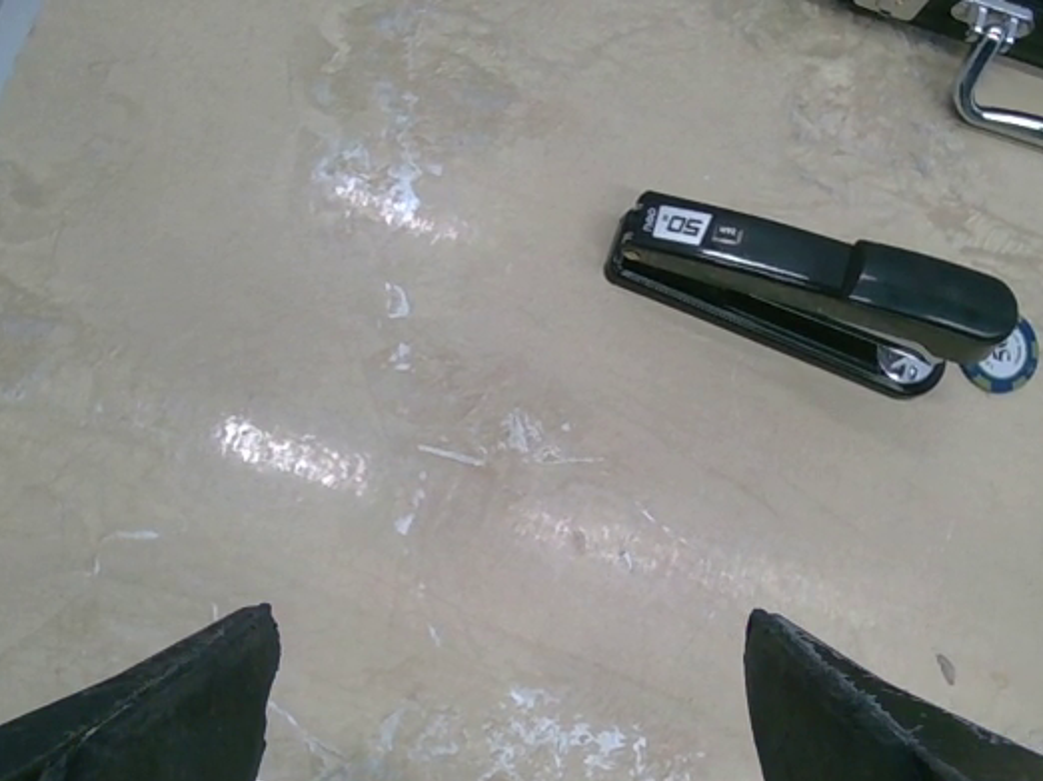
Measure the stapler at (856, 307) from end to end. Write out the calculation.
True size ≈ 14.5 cm
Endpoints: (618, 228), (989, 352)
Apparent size = √((989 − 618)² + (352 − 228)²) = 391 px
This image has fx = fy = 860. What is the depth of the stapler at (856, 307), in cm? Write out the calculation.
Distance = focal length × true size ÷ apparent size = 860 × 14.5 ÷ 391 = 31.9 cm
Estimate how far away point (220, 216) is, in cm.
33.2
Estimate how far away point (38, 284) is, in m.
0.319
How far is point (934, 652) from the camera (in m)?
0.365
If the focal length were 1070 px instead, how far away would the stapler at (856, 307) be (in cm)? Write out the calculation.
Distance = focal length × true size ÷ apparent size = 1070 × 14.5 ÷ 391 = 39.7 cm
